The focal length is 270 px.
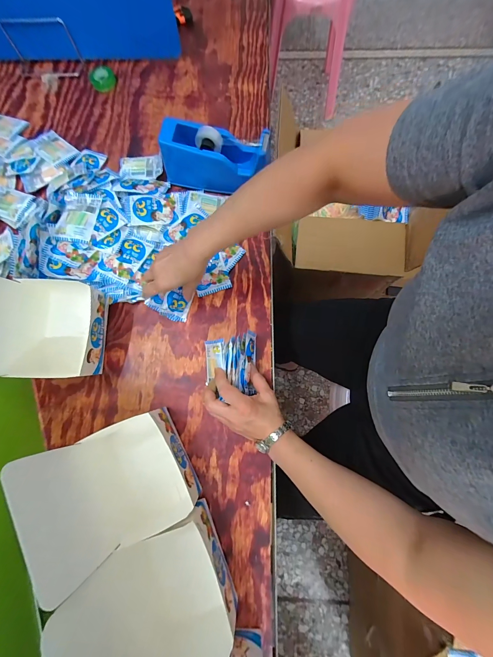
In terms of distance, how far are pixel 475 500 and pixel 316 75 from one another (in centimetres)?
208.3

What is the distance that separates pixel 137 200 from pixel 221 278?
22.0 centimetres

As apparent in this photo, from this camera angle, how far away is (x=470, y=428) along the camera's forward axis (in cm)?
19.3

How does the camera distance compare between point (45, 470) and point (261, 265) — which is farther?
point (261, 265)

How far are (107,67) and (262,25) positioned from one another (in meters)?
0.413

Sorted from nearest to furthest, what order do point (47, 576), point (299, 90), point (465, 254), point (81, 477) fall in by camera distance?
point (465, 254) → point (47, 576) → point (81, 477) → point (299, 90)

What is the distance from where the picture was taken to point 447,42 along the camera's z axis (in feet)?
5.035

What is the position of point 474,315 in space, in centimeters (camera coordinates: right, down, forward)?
(16.6, -1.0, 20.0)

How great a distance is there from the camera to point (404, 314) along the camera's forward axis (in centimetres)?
25.1

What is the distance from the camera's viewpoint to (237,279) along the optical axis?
0.520 metres

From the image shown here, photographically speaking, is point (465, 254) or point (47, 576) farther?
point (47, 576)

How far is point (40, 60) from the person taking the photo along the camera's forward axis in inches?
27.53

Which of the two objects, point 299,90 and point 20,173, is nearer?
point 20,173

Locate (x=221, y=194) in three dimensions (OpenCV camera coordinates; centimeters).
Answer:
(-5.2, -27.4, 55.8)

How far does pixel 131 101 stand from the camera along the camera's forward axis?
2.158 ft

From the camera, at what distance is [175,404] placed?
470mm

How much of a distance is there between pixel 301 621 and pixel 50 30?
1775 millimetres

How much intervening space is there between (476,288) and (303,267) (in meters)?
0.434

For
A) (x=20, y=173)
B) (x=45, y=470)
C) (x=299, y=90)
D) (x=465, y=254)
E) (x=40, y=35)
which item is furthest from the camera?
(x=299, y=90)

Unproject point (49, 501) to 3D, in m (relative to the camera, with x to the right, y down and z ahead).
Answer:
(-0.220, 0.193, 0.306)

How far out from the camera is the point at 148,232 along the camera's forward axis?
20.50 inches

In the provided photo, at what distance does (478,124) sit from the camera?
7.15 inches

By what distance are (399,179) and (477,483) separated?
0.244m
